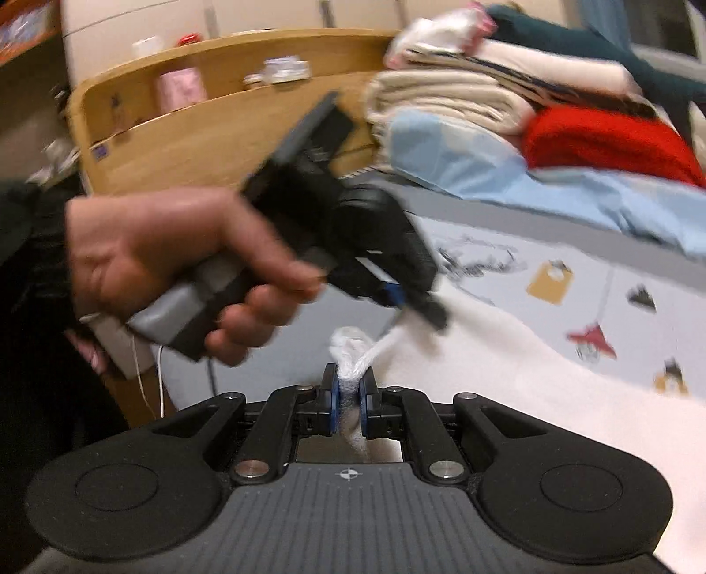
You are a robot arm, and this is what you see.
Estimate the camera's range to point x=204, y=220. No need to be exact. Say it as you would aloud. seventeen centimetres
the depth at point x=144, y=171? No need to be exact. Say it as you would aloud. seventy-five centimetres
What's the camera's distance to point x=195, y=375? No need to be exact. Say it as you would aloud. forty-six centimetres
